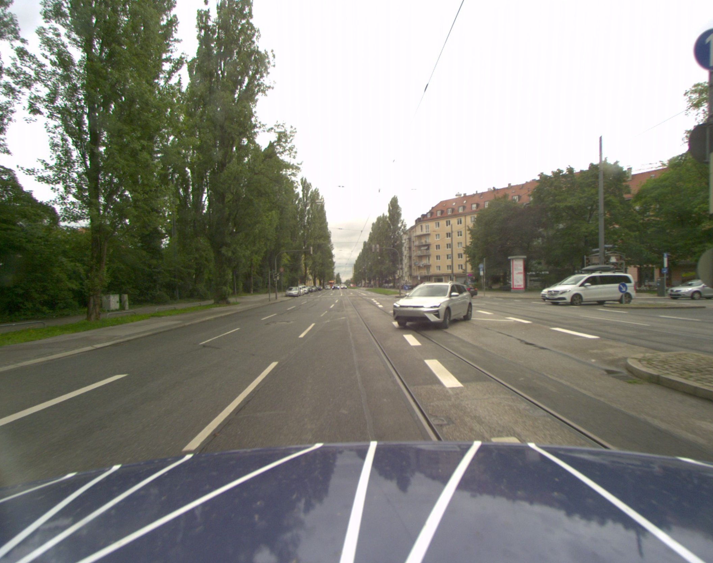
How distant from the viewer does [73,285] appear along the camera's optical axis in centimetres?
2029

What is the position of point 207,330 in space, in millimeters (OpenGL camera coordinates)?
(-6046, -2037, -12978)

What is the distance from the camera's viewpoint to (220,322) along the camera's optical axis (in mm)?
15998

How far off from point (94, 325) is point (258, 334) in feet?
27.0

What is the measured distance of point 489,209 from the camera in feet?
137

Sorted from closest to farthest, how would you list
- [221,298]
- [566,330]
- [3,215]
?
1. [566,330]
2. [3,215]
3. [221,298]

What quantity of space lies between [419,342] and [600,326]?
635 cm

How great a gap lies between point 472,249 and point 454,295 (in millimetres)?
45898

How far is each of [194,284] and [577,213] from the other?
4325cm

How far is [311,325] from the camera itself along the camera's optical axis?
12640 millimetres

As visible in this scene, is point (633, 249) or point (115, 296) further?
point (633, 249)

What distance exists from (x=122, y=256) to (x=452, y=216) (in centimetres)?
6767

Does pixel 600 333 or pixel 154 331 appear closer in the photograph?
pixel 600 333

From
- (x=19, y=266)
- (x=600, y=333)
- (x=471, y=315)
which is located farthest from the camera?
(x=19, y=266)

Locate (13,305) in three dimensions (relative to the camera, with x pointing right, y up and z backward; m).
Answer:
(-19.59, -1.41, -18.91)

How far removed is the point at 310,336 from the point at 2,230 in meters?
17.1

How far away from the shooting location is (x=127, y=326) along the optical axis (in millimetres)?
14299

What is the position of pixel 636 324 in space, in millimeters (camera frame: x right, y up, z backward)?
(9419, -1449, -9712)

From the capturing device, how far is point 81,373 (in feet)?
22.9

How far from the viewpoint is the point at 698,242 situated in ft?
98.0

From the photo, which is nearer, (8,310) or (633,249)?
(8,310)

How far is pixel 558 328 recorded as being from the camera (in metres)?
9.34

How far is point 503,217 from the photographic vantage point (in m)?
40.8
